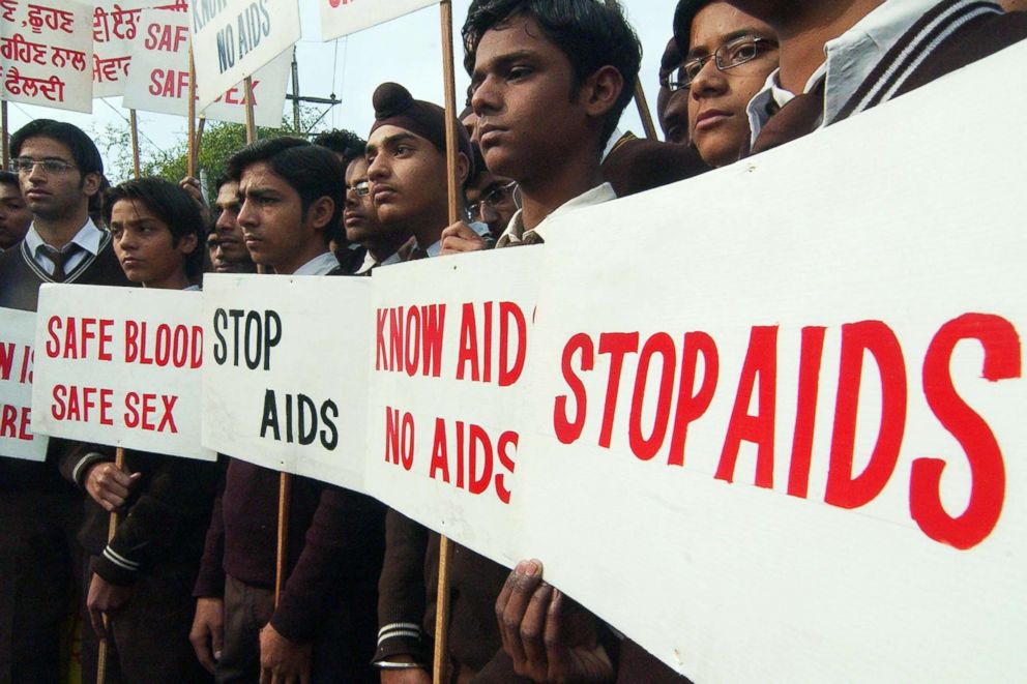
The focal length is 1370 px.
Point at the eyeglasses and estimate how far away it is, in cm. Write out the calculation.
Pixel: (723, 59)
Edges: (667, 83), (775, 40)
Span in the image = sqrt((775 - 667)^2 + (83 - 40)^2) = 116 px
Physical span: about 15.3 cm
Distance from the camera = focal length * physical span / span in the image = 1370 * 15.3 / 116 = 180.7 cm
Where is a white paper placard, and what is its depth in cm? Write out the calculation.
Pixel: (451, 391)
Edges: (451, 537), (455, 258)
Span in the image = sqrt((455 - 451)^2 + (537 - 258)^2) = 279 px
Physical span: about 34.1 cm
Distance from the camera = focal length * physical span / span in the image = 1370 * 34.1 / 279 = 167.4 cm
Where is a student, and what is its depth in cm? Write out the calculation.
Pixel: (413, 168)
Edges: (403, 87), (423, 257)
Span in the image = sqrt((423 - 403)^2 + (257 - 87)^2) = 171 px
Physical span: about 28.9 cm
Distance from the camera = focal length * physical span / span in the image = 1370 * 28.9 / 171 = 231.5 cm
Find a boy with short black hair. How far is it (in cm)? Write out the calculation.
Pixel: (248, 494)
Edges: (290, 138), (290, 680)
Span in the image = 680 - 138 = 542 px
Physical span: about 84.2 cm
Distance from the camera = focal length * physical span / span in the image = 1370 * 84.2 / 542 = 212.8 cm
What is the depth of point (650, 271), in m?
1.349
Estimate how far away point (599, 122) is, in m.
1.907
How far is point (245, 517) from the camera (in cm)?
213.8
